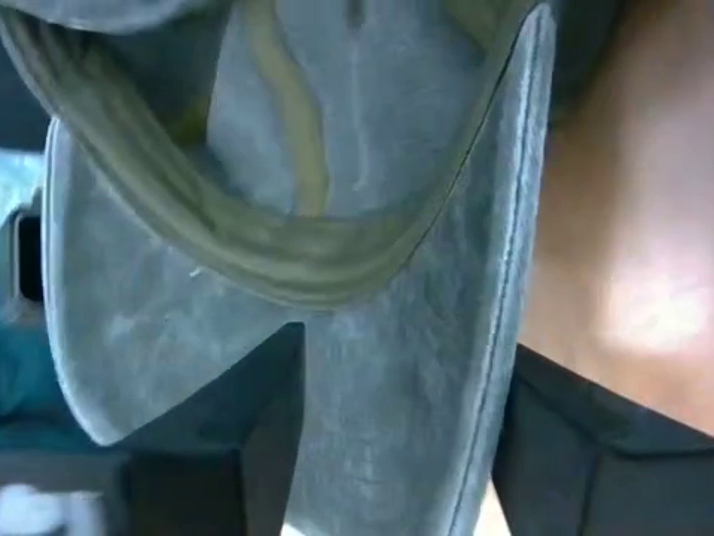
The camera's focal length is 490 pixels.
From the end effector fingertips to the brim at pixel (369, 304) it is 19 mm.
